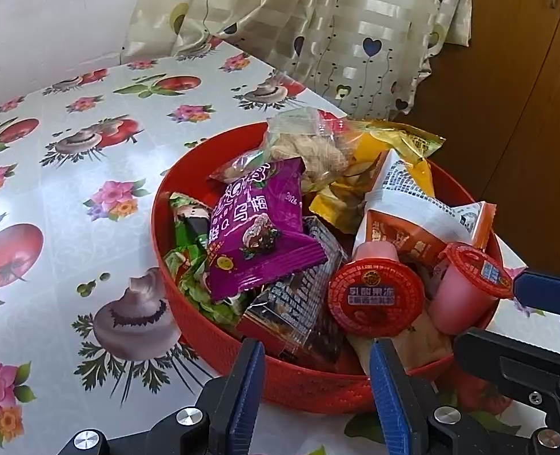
From the viewpoint of this photo, the surface at [190, 48] is 21.3 in away.
From the viewpoint of this photo, the surface at [462, 36] is 26.5 in away.
From the viewpoint of this photo, the surface at [354, 387] is 4.8 in away.
From the viewpoint of this photo, the surface at [160, 281] is 7.7 in away.
From the viewpoint of this photo, the surface at [215, 118] is 13.9 in away.
From the viewpoint of this photo, the surface at [136, 271] is 7.9 in away.
The depth of the surface at [519, 187] is 27.7 in.
The distance separating the surface at [160, 281] and the surface at [519, 187] is roughly 32.6 in.
